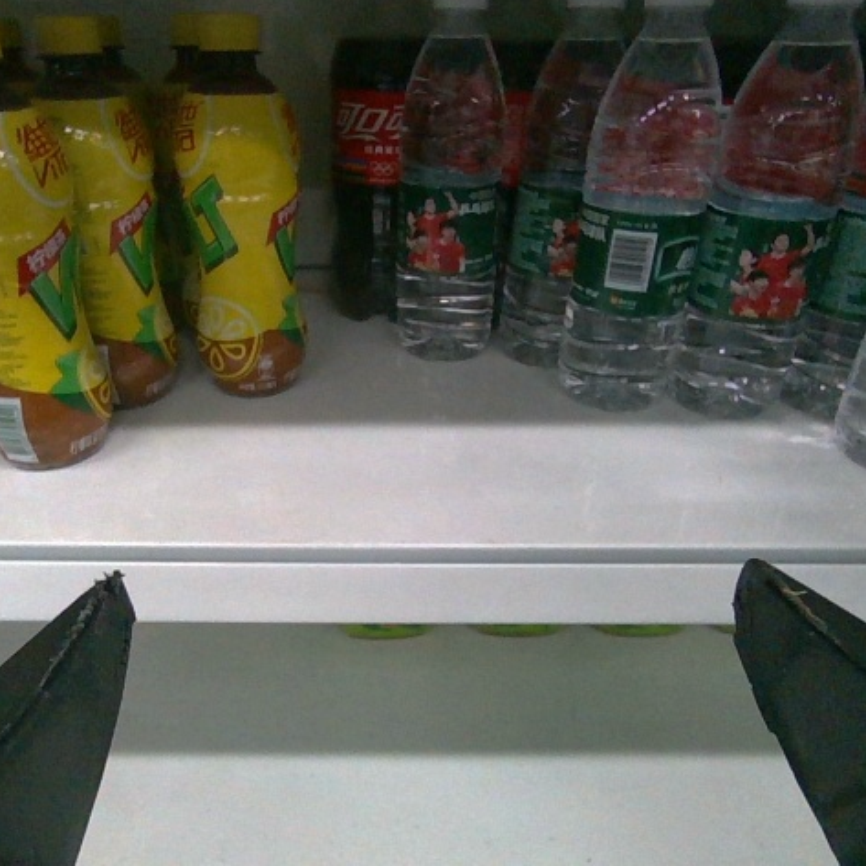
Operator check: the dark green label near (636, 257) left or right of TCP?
Right.
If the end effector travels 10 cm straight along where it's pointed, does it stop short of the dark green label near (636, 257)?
Yes.
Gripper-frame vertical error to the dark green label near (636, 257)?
Down 3.9 cm.
